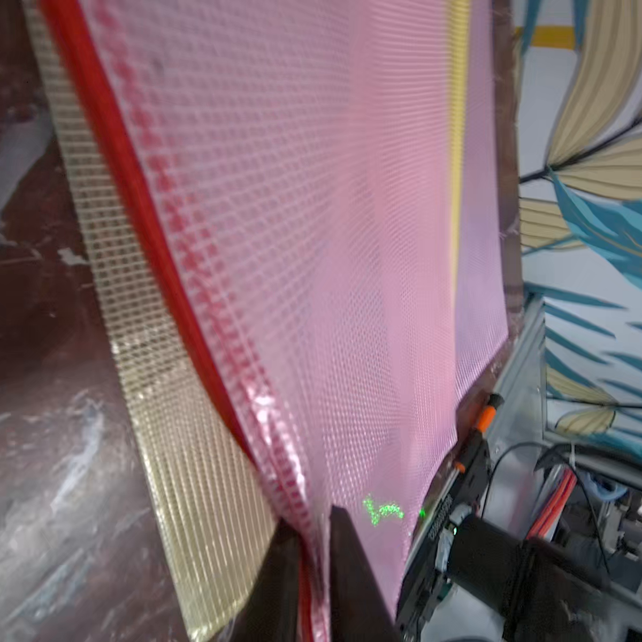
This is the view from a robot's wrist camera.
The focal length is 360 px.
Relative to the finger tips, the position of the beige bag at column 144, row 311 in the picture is higher.
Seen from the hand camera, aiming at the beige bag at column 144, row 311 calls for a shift up.
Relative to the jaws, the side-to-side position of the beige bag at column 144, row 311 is 58 mm to the left.
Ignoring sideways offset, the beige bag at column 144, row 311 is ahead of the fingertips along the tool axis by 49 mm.
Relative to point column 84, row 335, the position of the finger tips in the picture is lower.
